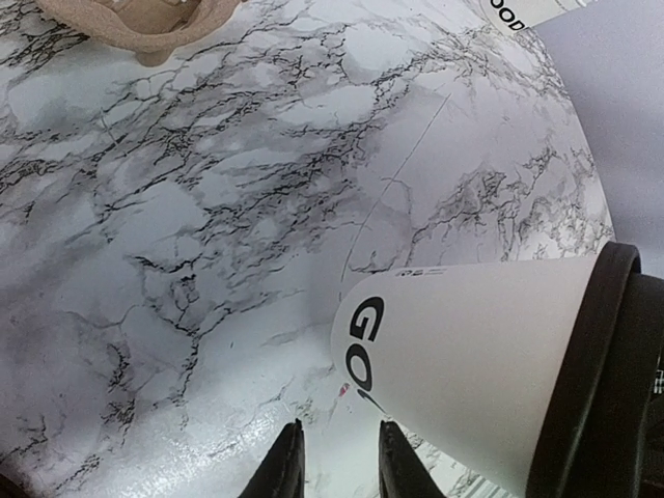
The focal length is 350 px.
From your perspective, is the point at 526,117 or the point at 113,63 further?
the point at 526,117

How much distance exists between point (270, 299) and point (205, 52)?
0.461 ft

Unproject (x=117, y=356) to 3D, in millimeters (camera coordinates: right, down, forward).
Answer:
(-98, 44, 129)

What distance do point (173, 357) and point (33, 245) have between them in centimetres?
8.4

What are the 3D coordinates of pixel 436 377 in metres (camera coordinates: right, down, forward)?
(0.028, 0.035, 0.094)

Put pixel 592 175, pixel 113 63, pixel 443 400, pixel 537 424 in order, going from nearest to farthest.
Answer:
pixel 537 424, pixel 443 400, pixel 113 63, pixel 592 175

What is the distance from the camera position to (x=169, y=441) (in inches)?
5.30

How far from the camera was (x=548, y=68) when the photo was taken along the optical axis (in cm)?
39.7

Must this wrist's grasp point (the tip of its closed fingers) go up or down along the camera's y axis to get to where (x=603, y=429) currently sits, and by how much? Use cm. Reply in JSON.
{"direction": "up", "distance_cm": 1.8}

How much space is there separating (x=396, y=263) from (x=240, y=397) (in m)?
0.118

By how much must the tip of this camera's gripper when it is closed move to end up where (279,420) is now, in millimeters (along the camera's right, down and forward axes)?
(-31, 30, 69)

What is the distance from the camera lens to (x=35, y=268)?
11.4 centimetres

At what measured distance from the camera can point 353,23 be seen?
0.218 m

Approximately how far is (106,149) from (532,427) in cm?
19.1

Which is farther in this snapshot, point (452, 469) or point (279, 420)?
point (452, 469)

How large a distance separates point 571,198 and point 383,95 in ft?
0.946

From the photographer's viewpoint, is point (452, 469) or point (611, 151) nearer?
point (452, 469)

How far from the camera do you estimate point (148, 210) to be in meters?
0.144

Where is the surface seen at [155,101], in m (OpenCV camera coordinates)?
(-0.093, -0.078, 0.148)

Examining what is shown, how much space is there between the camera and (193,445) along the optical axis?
140mm

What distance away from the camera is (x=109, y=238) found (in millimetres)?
133

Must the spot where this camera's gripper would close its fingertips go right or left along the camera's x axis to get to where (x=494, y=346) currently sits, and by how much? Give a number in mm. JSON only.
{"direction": "right", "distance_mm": 38}

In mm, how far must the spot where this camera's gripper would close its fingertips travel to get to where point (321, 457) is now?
96

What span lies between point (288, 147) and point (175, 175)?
6.3 cm

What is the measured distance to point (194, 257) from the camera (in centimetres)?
15.2

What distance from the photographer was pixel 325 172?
19.1 cm

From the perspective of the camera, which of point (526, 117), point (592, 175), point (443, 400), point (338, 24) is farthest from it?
point (592, 175)
